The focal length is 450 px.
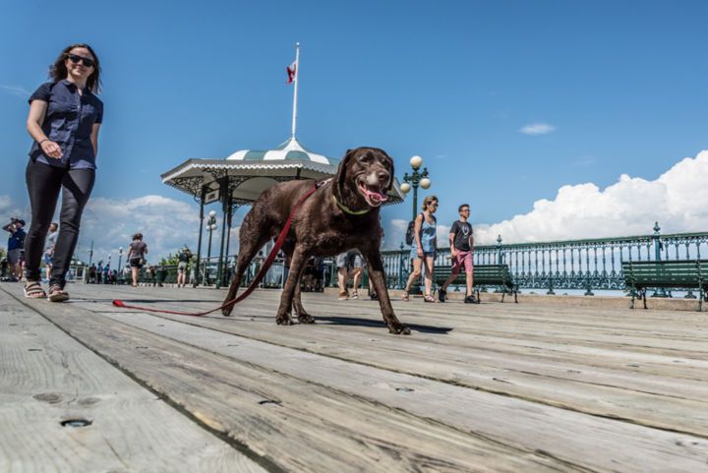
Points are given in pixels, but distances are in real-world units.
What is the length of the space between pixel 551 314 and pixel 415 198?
29.7 feet

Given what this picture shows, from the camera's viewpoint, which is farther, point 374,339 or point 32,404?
point 374,339

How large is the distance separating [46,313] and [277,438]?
274cm

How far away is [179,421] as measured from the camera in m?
0.69

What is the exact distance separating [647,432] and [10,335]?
1929 millimetres

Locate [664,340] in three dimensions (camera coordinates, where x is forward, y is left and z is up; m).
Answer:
(2.45, -1.68, -0.56)

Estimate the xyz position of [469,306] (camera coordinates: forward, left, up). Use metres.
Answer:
(6.86, -1.75, -1.05)

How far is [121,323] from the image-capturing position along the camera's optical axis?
231 cm

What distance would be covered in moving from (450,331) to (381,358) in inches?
50.9

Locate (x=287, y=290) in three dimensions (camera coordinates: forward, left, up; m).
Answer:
(2.79, 0.41, -0.33)

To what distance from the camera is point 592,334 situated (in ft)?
8.83

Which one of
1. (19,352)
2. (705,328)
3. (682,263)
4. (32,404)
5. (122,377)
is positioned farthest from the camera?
(682,263)

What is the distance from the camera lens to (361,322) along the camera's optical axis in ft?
10.6

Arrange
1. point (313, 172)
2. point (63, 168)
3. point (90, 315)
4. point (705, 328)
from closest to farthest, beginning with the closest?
point (90, 315) < point (705, 328) < point (63, 168) < point (313, 172)

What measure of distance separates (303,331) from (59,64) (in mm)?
4025

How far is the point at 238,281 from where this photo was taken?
3.55m

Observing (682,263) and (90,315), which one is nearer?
(90,315)

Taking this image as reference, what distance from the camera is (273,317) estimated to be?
136 inches

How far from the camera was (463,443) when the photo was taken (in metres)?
0.64

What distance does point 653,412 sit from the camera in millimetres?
877

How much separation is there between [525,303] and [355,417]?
10.1m

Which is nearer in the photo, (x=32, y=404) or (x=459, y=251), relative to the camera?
(x=32, y=404)

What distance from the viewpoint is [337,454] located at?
0.58 m
